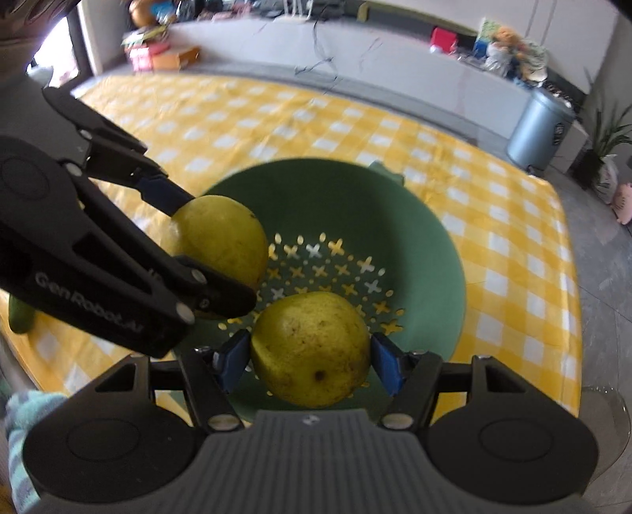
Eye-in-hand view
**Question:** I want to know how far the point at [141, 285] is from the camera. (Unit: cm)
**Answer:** The point at [141, 285] sits 7.2 centimetres from the camera.

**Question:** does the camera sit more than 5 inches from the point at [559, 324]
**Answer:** Yes

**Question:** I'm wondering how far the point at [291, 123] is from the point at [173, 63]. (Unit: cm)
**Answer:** The direct distance between the point at [173, 63] and the point at [291, 123] works out to 188.8 centimetres.

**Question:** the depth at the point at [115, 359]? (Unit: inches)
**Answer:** The range from the camera to the point at [115, 359] is 8.2 inches.

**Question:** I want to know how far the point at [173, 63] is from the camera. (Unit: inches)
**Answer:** The camera is separated from the point at [173, 63] by 60.5 inches.

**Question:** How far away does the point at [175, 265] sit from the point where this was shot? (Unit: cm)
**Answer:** The z-distance from the camera to the point at [175, 265] is 9.5 centimetres.

